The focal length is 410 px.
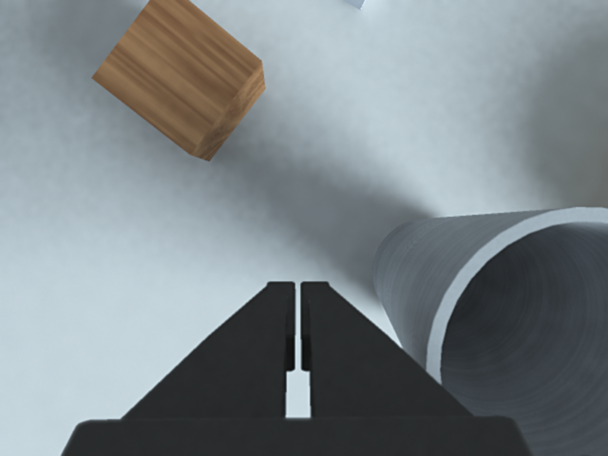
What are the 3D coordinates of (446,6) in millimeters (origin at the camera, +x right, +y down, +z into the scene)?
(59, -92, 170)

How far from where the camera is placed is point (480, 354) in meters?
0.147

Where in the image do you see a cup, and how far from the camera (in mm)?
(508,317), 152 mm

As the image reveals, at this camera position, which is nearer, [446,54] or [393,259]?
[393,259]

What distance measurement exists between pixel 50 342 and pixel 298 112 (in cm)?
14.4

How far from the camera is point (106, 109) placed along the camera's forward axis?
166 mm

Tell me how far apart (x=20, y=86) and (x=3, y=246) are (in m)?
0.065

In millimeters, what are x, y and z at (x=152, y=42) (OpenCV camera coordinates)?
(-48, -58, 129)

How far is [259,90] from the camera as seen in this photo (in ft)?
0.529

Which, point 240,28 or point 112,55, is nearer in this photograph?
point 112,55

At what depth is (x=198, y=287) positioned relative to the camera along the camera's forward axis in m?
0.176

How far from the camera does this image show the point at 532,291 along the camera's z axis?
143 millimetres

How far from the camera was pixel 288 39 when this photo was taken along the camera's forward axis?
168 mm

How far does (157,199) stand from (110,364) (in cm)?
7.5

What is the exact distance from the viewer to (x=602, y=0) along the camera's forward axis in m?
0.174

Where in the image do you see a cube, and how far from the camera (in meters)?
(183,75), 0.130 meters

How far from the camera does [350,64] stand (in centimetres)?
17.0

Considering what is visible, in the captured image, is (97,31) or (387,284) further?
(97,31)
